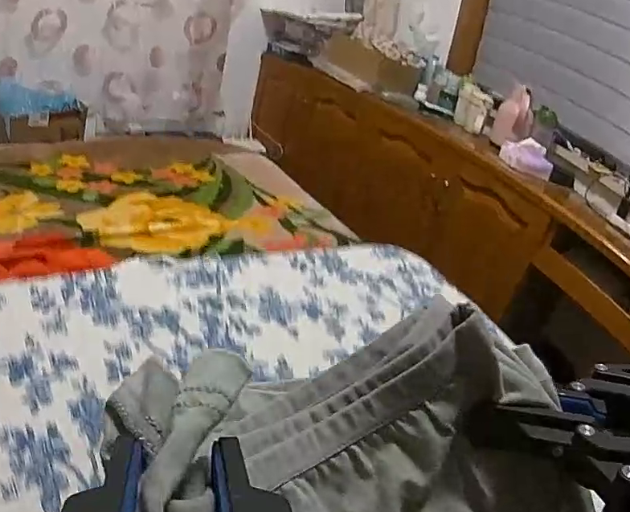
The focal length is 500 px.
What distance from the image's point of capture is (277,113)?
1.853 meters

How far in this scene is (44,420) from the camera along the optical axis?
198mm

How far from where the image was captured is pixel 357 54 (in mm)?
1561

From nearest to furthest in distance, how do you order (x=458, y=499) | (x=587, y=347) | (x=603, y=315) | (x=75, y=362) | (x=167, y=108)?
1. (x=458, y=499)
2. (x=75, y=362)
3. (x=603, y=315)
4. (x=587, y=347)
5. (x=167, y=108)

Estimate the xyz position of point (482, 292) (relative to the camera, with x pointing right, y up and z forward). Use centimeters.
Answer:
(44.0, -7.8, 124.0)

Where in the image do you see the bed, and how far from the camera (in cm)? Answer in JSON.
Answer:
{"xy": [45, 356], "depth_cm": 23.2}

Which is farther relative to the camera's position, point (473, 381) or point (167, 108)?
point (167, 108)

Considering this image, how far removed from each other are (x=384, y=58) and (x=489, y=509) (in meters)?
1.538

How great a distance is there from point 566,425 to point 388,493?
65mm

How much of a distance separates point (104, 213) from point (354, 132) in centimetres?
92.7

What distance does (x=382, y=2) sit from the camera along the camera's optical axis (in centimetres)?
172.6

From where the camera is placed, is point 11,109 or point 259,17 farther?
point 259,17

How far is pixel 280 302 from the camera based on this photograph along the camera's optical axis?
1.118 feet

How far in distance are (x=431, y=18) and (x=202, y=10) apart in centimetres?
83.1

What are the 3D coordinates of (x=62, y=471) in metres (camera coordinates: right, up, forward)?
(-0.107, -0.093, 0.180)

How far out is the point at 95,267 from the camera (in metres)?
0.694

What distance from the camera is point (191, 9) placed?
5.228ft

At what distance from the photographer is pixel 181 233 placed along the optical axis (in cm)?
85.7
